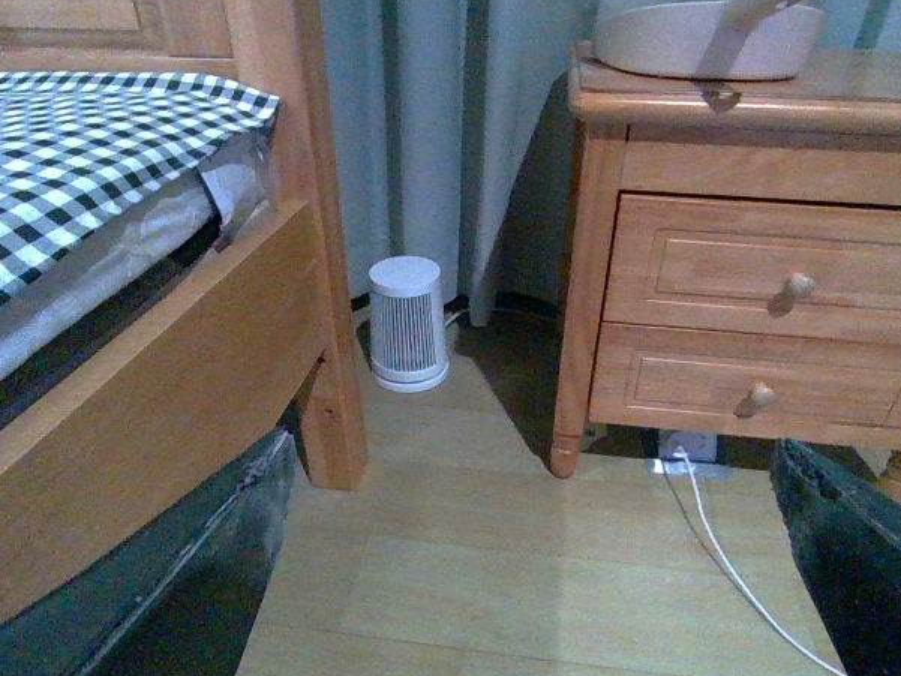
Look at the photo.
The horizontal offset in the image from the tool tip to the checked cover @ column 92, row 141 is 24.9 centimeters to the left.
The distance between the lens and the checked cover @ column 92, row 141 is 36.9 centimeters.
